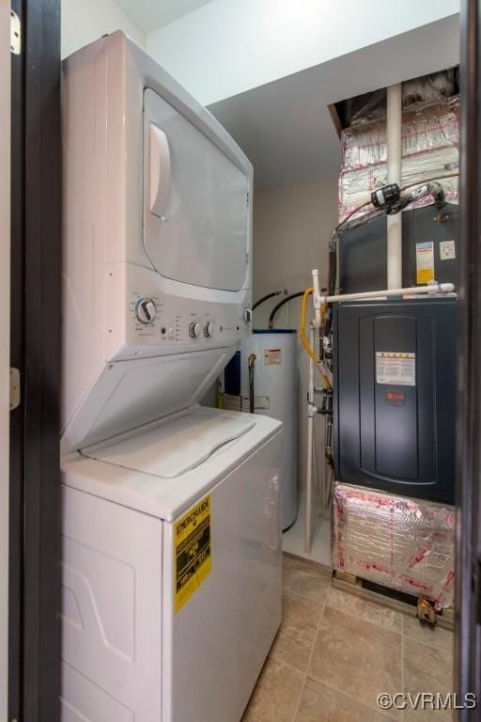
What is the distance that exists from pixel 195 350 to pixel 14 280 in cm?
62

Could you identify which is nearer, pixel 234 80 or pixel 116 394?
pixel 116 394

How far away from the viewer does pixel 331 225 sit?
261 cm

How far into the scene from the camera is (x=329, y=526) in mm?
2391

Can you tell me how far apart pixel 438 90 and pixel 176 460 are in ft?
7.44

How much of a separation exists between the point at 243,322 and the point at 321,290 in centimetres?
119

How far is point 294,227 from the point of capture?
108 inches

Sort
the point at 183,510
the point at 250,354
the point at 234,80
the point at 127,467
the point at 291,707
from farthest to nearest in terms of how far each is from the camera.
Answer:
the point at 250,354 > the point at 234,80 > the point at 291,707 > the point at 127,467 > the point at 183,510

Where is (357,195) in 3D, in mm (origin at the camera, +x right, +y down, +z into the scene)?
(696, -987, 1872)

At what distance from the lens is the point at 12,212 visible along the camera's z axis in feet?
2.65

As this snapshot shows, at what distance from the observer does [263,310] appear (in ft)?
9.50

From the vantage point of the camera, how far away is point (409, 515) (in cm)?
163

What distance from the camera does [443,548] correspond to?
5.16 ft

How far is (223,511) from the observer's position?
99 cm

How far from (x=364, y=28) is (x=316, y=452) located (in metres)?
2.57

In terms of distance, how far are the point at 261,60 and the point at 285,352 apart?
1.62m

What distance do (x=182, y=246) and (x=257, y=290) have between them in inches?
74.7

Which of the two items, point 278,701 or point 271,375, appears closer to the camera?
point 278,701

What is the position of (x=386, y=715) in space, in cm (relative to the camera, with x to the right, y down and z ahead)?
(57, 138, 123)

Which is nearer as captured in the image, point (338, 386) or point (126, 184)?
point (126, 184)

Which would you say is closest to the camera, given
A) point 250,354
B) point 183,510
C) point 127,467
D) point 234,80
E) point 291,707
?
point 183,510

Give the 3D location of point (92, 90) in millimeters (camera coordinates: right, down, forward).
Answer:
(-421, -768, 894)

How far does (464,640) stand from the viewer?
428 mm
